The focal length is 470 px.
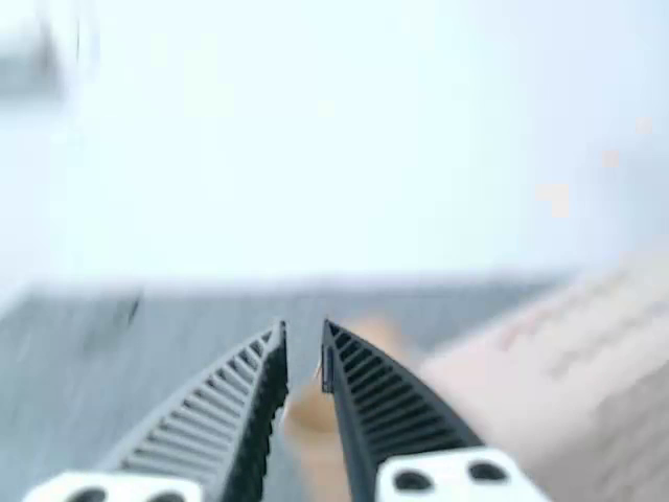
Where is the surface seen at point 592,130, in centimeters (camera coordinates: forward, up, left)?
(43.8, 10.7, -24.5)

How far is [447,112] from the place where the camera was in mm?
448

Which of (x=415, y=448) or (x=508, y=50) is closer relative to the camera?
(x=415, y=448)

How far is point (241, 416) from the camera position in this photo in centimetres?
9.0

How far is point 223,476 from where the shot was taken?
76 mm

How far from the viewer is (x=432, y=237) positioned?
20.00 inches

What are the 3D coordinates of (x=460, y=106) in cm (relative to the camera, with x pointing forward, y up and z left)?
(44.3, 13.1, -12.6)

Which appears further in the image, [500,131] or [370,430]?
[500,131]

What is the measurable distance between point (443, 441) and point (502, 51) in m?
0.414

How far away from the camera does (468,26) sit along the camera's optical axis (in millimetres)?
410

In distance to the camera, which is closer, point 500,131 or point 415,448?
point 415,448

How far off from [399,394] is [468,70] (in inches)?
15.67

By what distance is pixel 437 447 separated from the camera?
81mm

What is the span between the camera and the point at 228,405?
9.4cm

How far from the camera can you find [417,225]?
0.503 metres

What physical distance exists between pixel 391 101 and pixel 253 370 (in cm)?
39.1

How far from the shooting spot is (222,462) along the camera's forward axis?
0.258 ft

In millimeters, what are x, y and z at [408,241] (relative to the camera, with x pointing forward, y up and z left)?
(514, 7, -90)

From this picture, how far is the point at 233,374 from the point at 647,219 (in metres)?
0.502

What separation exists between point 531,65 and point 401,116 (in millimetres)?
118

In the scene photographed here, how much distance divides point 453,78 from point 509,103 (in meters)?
0.056
